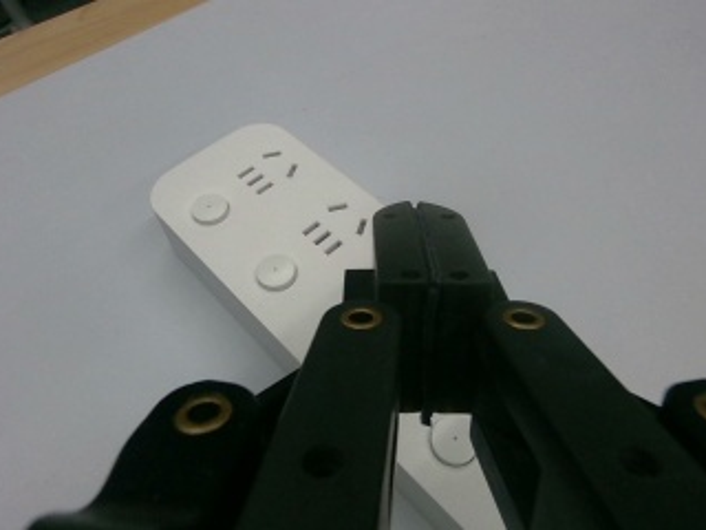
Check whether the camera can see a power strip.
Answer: Yes
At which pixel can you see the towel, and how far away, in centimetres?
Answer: I don't see any towel in this image.
